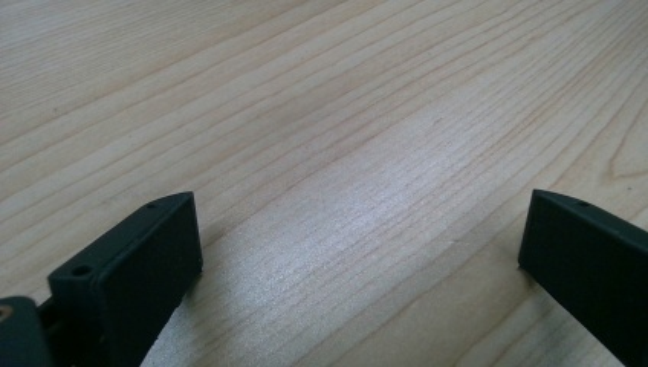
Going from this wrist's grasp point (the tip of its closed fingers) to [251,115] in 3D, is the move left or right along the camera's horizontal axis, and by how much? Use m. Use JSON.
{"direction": "left", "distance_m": 0.041}

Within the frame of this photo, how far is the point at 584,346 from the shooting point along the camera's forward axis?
0.09m

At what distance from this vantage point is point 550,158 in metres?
0.13

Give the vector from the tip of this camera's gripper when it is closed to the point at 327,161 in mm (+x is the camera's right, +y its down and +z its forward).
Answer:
(-8, -16, 19)

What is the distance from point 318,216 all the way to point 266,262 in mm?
25

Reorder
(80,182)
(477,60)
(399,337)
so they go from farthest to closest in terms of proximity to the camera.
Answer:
(477,60) > (80,182) > (399,337)

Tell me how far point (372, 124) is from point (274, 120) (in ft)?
0.14

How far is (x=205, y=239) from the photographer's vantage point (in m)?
0.12

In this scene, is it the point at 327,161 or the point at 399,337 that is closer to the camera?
the point at 399,337

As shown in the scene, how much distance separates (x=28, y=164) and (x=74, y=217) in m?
0.04

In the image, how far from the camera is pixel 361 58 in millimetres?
159

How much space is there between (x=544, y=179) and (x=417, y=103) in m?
0.06

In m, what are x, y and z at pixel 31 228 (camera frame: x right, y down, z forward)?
(-0.106, 0.016, 0.119)

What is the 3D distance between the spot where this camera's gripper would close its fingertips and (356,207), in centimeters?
1.1

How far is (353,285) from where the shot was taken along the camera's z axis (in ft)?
0.36

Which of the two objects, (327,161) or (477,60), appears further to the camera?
(477,60)

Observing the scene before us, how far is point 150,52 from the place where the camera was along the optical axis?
16.1 centimetres

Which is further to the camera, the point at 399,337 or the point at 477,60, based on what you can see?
the point at 477,60

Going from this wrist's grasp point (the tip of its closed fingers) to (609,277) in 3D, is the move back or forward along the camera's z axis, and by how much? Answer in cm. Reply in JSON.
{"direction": "back", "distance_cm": 4.8}

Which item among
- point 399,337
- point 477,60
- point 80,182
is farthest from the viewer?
point 477,60

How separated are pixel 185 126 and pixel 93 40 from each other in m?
0.08

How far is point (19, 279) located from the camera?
11.1 centimetres

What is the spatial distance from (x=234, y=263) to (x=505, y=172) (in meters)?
0.11

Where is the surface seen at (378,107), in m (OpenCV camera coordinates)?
(0.024, -0.033, 0.146)

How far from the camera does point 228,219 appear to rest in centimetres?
12.1

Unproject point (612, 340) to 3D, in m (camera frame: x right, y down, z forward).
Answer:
(0.058, 0.031, 0.066)

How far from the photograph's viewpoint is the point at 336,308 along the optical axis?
10.8 centimetres
